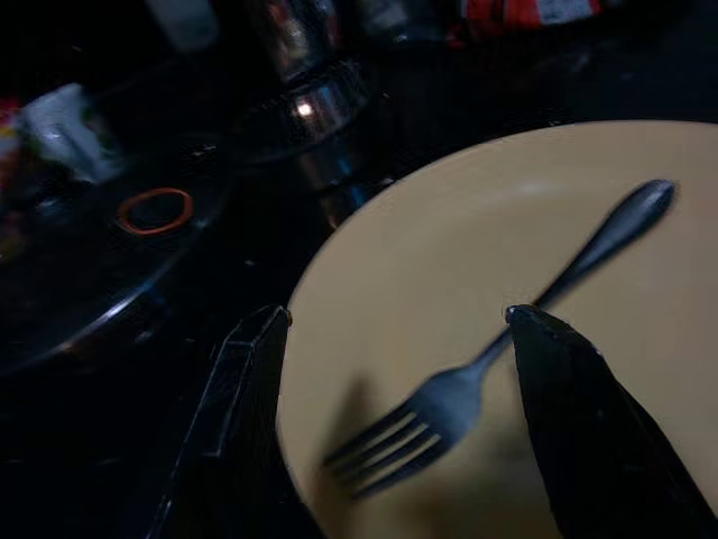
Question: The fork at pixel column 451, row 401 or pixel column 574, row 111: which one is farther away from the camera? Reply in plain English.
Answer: Of the fork at pixel column 451, row 401 and pixel column 574, row 111, the one with the larger depth is pixel column 574, row 111.

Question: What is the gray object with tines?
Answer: A metal fork

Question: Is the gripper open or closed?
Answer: The gripper is open, with its two fingers apart.

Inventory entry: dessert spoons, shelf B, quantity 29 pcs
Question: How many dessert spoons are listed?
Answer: The entry lists 29 pcs of dessert spoons.

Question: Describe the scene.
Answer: A metal fork rests on a pale yellow plate, with two dark gripper fingers reaching in from the bottom. The surroundings are dim, with a dark round object bearing an orange ring at left. Blurry shiny and colorful items sit in the background.

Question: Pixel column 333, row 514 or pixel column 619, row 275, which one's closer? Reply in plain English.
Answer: Checking pixel column 619, row 275 against pixel column 333, row 514, the one with less depth is pixel column 333, row 514.

